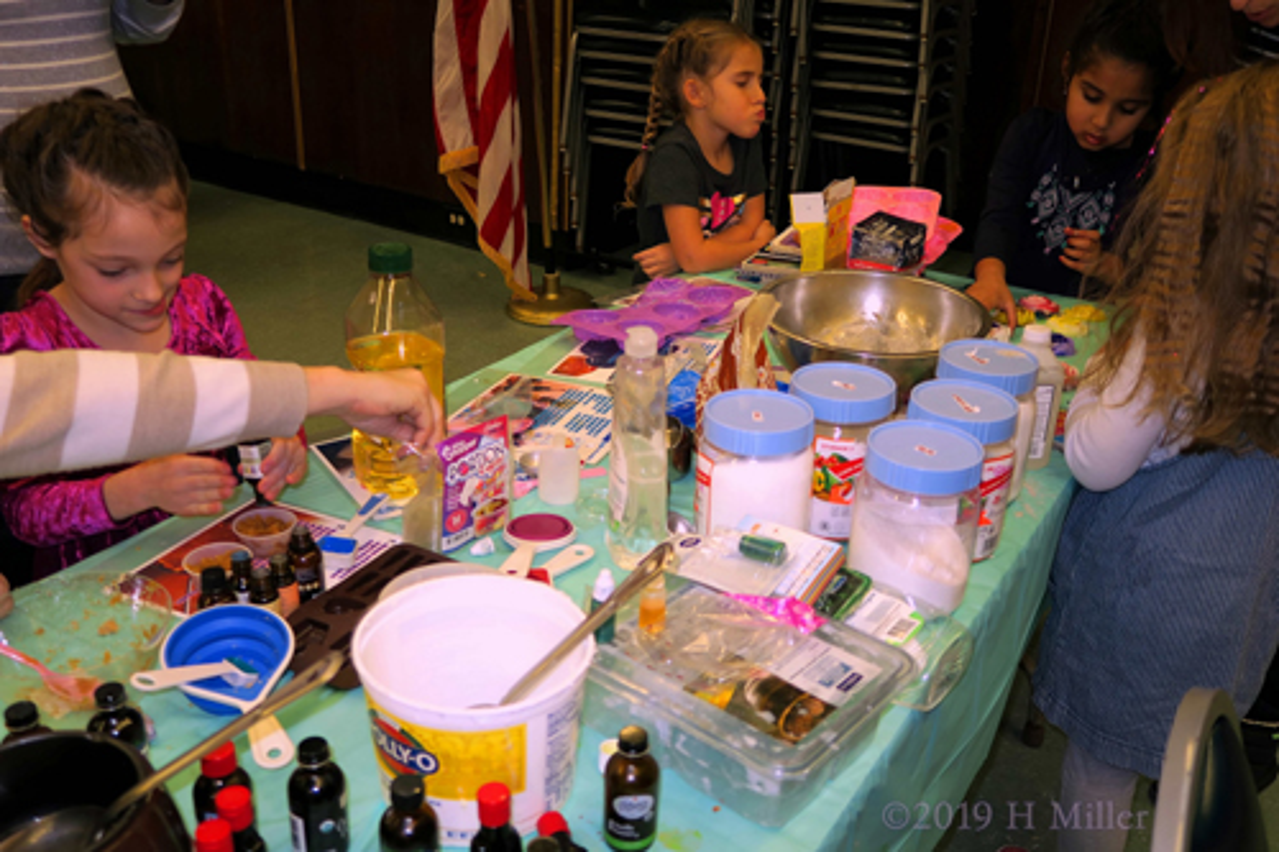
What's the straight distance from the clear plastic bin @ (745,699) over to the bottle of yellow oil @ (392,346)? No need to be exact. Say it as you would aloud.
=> Two feet
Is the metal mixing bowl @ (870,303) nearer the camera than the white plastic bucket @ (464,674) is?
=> Nope
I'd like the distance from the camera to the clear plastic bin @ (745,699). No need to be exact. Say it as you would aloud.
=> Four feet
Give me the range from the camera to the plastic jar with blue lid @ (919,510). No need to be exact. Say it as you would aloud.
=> Five feet
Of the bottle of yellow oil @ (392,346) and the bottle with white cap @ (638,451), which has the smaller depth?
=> The bottle with white cap
